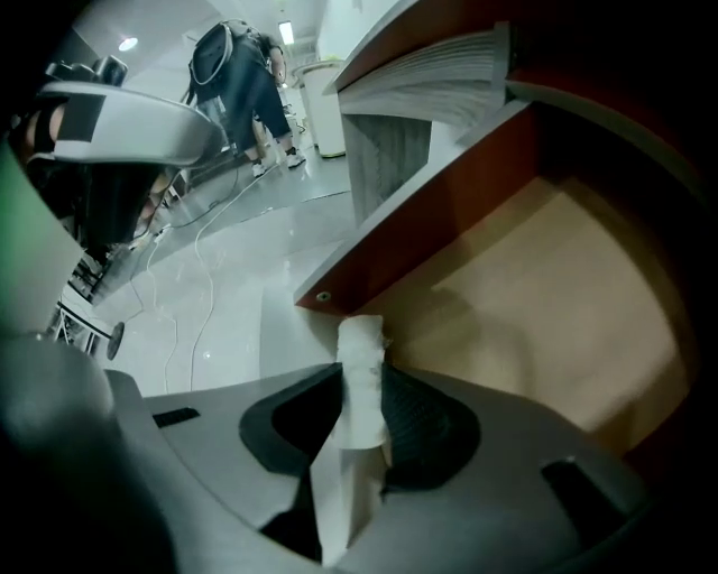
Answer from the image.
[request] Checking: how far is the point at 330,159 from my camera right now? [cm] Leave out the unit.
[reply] 114.1
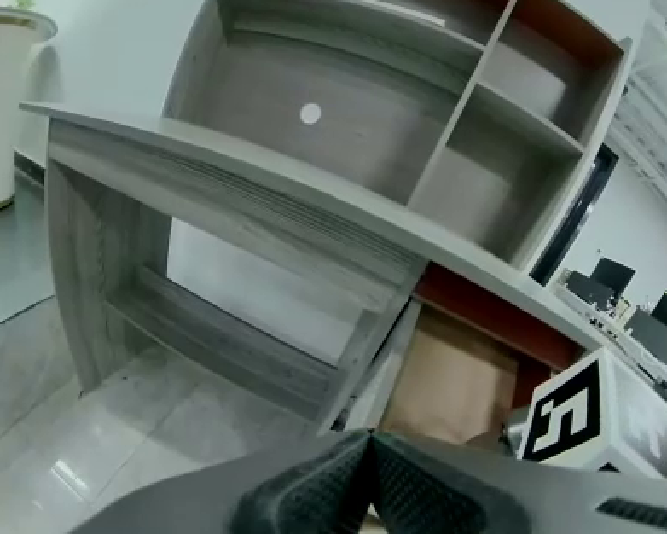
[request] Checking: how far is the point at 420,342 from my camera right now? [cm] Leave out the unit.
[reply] 26.5
